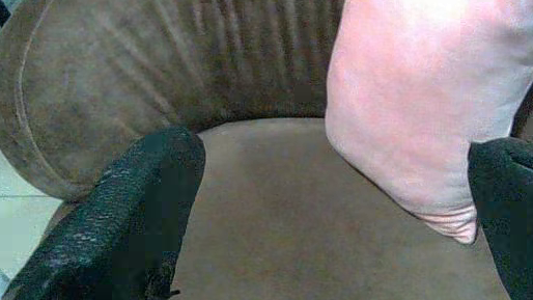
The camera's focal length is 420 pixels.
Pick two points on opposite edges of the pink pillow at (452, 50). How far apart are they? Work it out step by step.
Physical size ≈ 22.8 cm
Edges: (345, 3), (529, 85)
Size in the image = √((529 - 345)² + (85 - 3)²) = 201 px
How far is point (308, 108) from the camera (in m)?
0.723
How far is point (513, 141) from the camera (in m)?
0.092
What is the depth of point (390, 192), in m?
0.555
